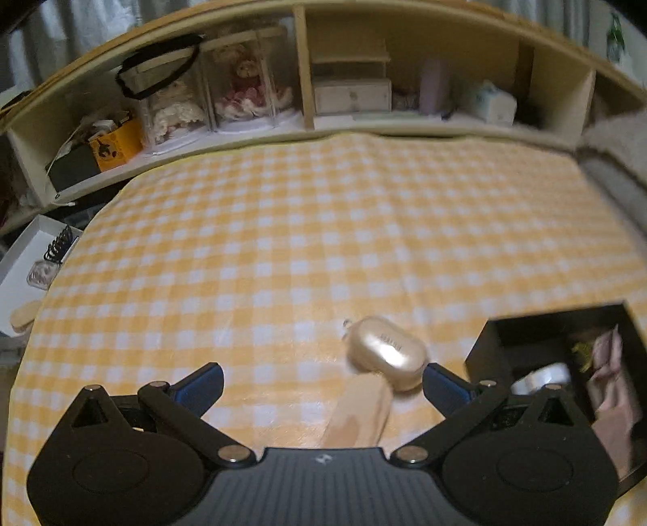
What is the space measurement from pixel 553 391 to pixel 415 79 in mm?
780

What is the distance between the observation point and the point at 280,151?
1.549 ft

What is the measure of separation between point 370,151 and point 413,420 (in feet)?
1.330

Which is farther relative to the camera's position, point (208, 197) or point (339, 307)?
point (208, 197)

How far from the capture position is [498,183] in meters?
0.411

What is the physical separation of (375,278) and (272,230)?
0.139 metres

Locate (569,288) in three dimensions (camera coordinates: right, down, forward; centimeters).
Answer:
(31.2, -0.8, 28.7)

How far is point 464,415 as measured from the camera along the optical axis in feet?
0.245

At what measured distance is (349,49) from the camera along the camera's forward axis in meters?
0.452

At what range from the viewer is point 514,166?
444 mm

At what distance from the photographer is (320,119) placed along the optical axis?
1.734ft

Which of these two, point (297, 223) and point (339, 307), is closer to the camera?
point (339, 307)

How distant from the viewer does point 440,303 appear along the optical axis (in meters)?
0.293

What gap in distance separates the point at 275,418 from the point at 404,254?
0.723 feet

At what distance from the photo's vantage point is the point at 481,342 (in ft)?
0.720

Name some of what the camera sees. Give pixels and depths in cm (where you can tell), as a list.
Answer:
- wooden shelf (348, 93): 52.0 cm
- box (485, 344): 21.3 cm
- beige oval case (386, 352): 23.0 cm
- flat wooden stick (360, 413): 21.0 cm
- white tray (24, 259)

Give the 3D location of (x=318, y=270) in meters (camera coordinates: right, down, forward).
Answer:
(-0.004, -0.025, 0.320)

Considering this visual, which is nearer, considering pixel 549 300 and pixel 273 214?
pixel 549 300
